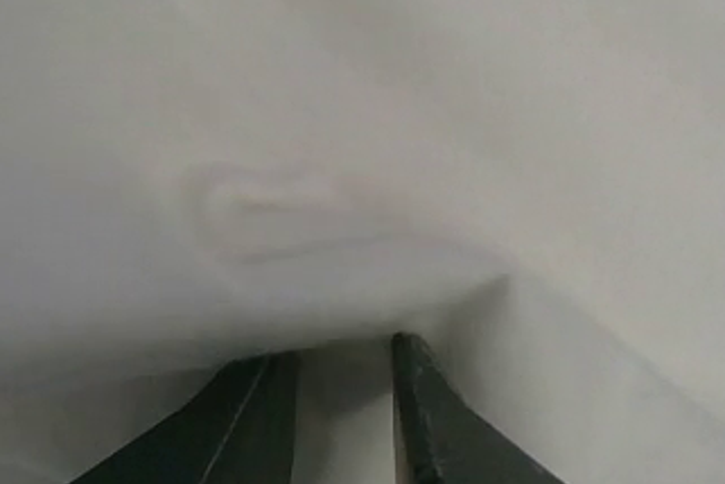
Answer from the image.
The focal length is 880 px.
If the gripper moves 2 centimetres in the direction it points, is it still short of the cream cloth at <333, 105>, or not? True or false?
true
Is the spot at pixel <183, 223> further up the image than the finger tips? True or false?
true
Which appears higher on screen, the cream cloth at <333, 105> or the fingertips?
the cream cloth at <333, 105>
